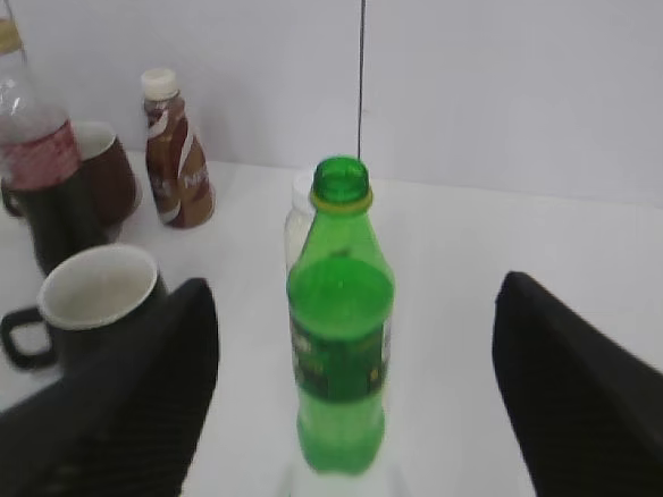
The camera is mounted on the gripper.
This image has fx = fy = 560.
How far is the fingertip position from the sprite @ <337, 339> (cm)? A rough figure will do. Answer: 17
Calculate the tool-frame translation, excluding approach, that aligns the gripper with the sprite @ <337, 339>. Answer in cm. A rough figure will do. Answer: left 1 and down 11
